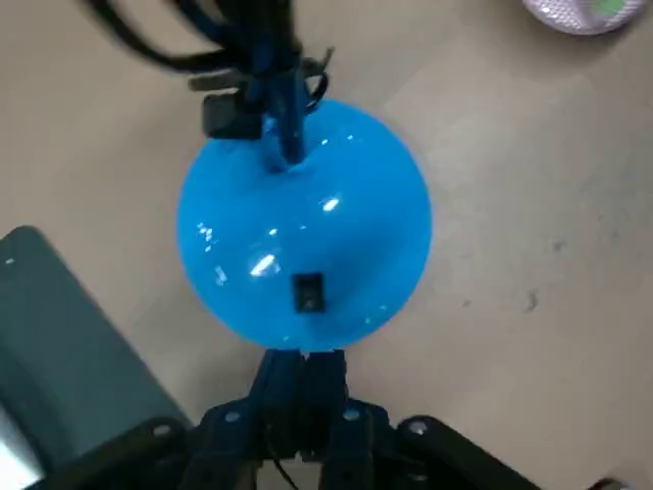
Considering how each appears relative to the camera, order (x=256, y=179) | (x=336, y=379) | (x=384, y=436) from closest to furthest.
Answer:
(x=384, y=436) < (x=336, y=379) < (x=256, y=179)

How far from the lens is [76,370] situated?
8.55 inches

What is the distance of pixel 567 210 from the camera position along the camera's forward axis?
8.60 inches

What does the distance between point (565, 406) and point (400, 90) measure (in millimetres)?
198

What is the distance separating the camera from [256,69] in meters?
0.108

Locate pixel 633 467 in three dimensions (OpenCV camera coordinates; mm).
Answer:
(164, 118, 212)

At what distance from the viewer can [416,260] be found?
20.7cm

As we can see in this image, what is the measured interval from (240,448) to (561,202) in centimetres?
21.2

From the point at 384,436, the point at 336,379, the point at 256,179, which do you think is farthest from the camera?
the point at 256,179

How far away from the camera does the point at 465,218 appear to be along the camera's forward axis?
0.219 meters

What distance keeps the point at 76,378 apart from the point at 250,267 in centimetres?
11.7

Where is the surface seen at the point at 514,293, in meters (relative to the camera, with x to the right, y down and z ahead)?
(0.102, 0.024, 0.217)

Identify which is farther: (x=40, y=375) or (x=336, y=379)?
(x=40, y=375)

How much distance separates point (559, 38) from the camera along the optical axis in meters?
0.223

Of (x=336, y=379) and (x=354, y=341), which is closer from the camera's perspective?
(x=336, y=379)

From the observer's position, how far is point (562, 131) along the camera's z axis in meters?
0.220

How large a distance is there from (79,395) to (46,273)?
0.071 metres

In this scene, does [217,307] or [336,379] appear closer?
[336,379]

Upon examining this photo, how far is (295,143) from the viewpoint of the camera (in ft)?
0.555

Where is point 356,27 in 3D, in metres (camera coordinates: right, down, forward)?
(0.015, -0.127, 0.224)

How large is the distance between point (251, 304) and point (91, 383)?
0.335 ft

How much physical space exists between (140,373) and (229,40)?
18.9 cm

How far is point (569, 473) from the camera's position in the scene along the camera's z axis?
212 mm
